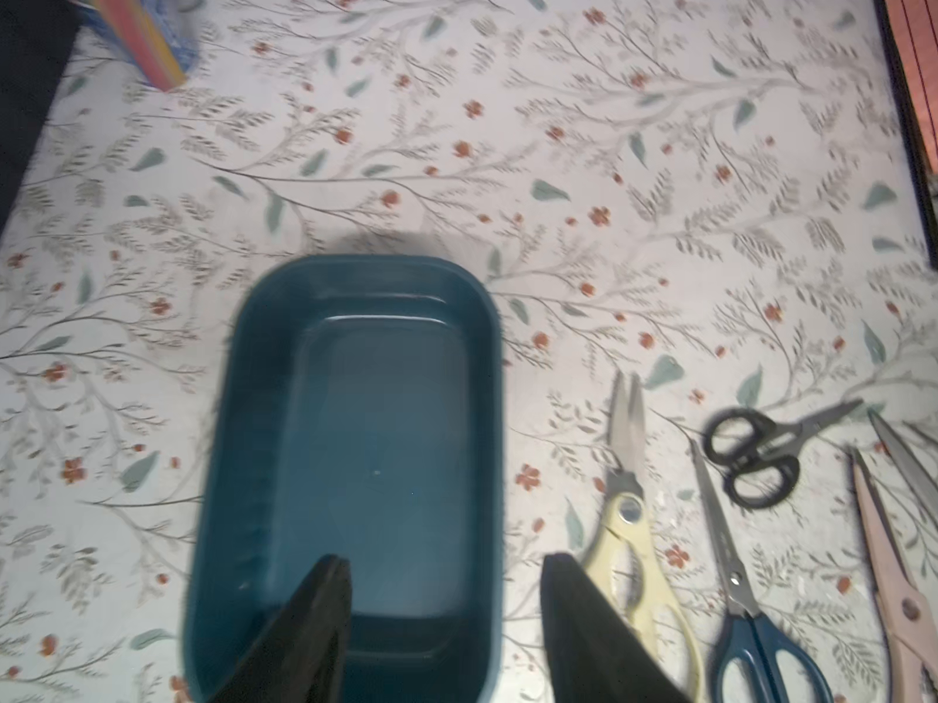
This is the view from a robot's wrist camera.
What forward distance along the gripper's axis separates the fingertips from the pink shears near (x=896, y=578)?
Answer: 9.5 centimetres
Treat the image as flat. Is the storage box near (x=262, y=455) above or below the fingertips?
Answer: above
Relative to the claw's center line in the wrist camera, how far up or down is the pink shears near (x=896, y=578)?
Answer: 14.0 centimetres down
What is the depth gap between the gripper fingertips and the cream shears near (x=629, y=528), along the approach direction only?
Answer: 11.7 centimetres
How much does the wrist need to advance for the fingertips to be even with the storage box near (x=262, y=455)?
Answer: 14.1 centimetres
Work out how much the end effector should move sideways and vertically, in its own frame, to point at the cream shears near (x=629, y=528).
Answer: 12.3 centimetres right, 12.4 centimetres down
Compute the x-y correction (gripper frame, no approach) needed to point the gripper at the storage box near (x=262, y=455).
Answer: 11.7 centimetres left, 8.8 centimetres down
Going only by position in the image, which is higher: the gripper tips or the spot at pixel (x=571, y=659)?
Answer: the gripper tips
